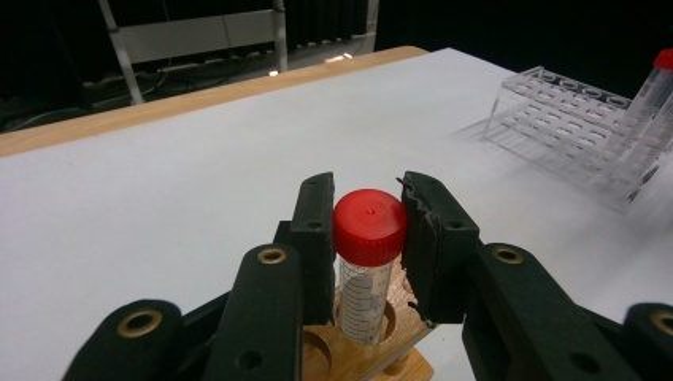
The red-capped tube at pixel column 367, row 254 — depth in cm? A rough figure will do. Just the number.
9
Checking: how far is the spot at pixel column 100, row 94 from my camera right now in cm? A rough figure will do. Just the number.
179
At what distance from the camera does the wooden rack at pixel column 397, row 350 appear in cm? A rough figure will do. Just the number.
13
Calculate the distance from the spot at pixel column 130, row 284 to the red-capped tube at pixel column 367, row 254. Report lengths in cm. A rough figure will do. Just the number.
22
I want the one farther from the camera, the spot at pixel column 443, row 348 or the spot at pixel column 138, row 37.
spot at pixel column 138, row 37
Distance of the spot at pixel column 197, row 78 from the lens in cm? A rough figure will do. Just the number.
197
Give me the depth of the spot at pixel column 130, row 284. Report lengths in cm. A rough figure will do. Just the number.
24
